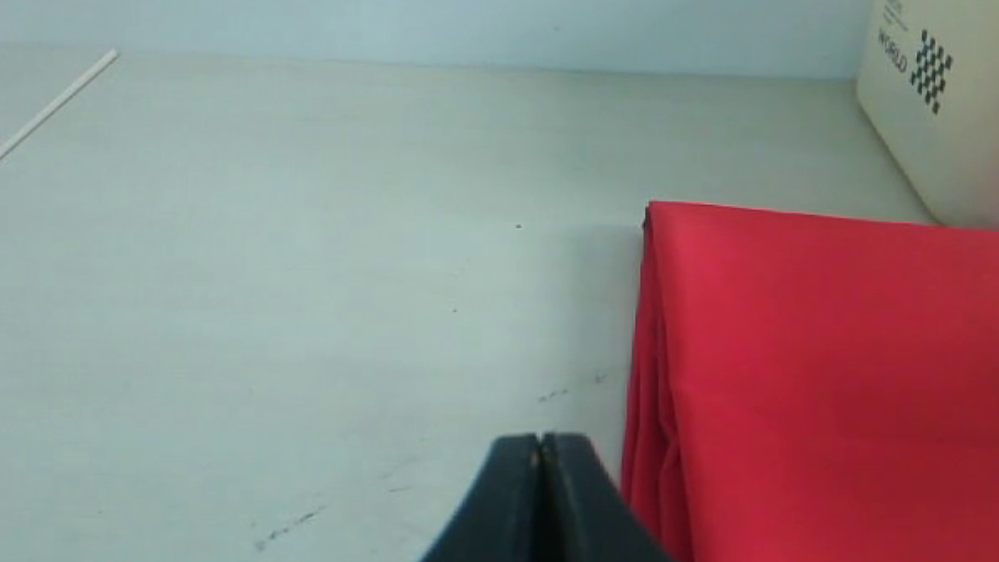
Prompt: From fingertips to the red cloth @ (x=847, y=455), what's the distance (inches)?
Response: 9.5 inches

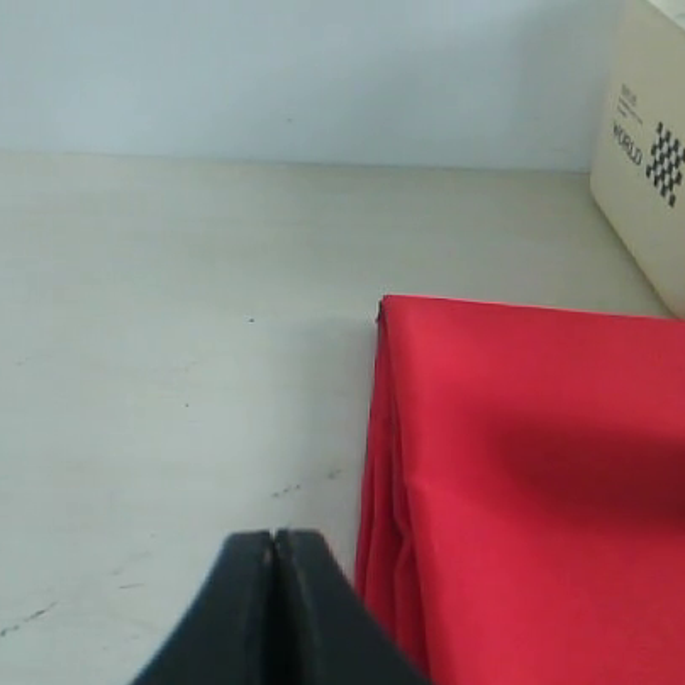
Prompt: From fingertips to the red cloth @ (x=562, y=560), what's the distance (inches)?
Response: 9.2 inches

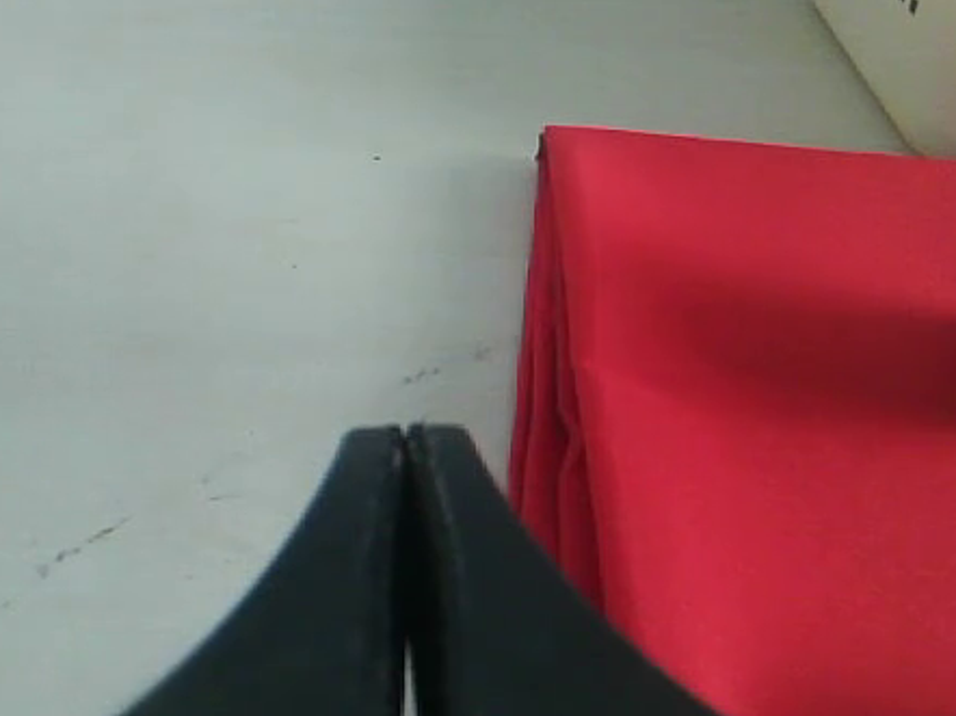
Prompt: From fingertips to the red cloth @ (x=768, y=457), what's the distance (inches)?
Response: 9.2 inches

